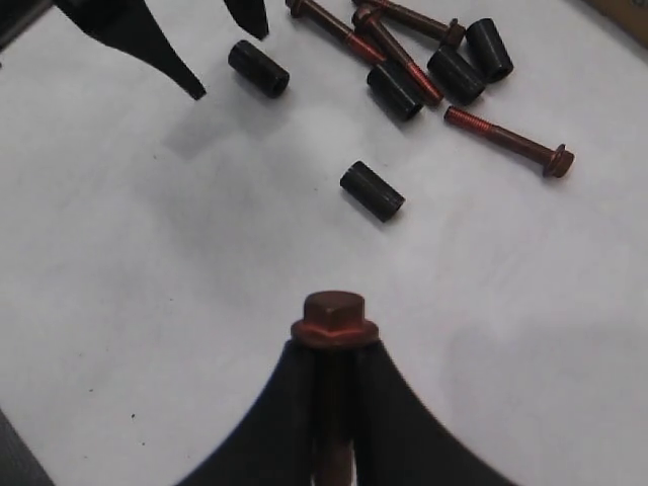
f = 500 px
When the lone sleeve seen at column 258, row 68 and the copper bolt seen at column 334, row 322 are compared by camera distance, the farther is the lone sleeve.
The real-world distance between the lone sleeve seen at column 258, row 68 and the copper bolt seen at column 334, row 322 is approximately 8.5in.
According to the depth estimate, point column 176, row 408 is 9.8in from the camera.
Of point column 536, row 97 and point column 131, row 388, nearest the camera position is point column 131, row 388.
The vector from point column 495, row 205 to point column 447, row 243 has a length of 1.4in.
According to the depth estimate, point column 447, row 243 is 10.8in from the camera.
